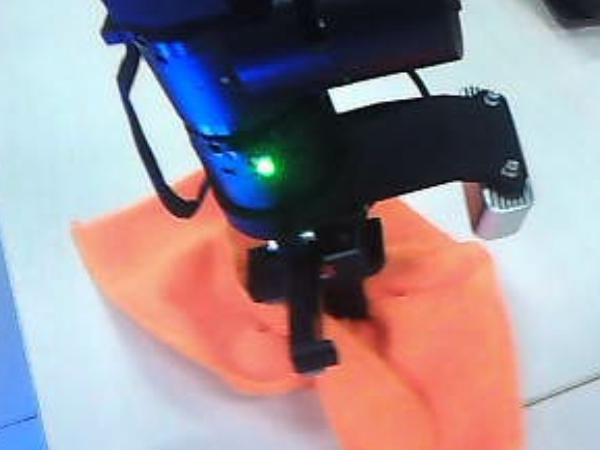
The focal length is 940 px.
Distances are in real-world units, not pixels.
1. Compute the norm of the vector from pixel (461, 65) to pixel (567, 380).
Approximately 22.4 cm.
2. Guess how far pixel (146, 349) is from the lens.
Approximately 47.3 cm.
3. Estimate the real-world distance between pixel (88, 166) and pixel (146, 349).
Approximately 11.7 cm.
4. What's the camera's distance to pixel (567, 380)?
Approximately 47.4 cm.
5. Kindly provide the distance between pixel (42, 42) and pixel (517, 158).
Approximately 32.9 cm.
